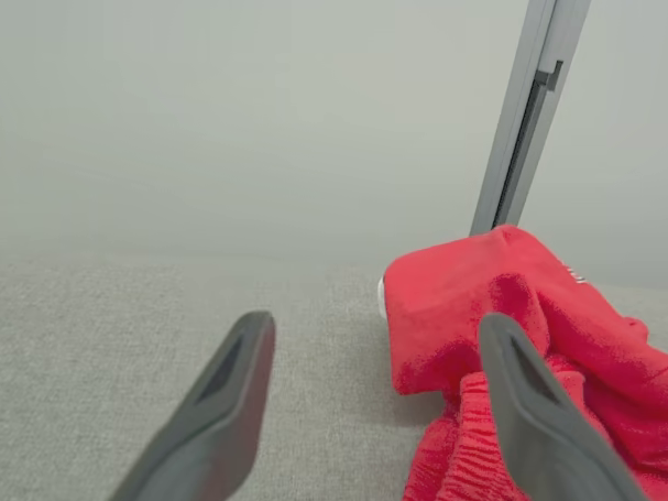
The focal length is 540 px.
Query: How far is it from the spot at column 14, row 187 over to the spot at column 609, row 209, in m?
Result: roughly 0.755 metres
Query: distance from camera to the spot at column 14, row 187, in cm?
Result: roughly 68.6 centimetres
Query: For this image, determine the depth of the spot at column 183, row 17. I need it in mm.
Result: roughly 598 millimetres
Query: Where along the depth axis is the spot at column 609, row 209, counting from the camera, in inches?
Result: roughly 27.7 inches
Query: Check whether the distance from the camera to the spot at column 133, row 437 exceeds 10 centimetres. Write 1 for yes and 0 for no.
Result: 1
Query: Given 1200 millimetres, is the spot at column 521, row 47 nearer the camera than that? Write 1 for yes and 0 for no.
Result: 1
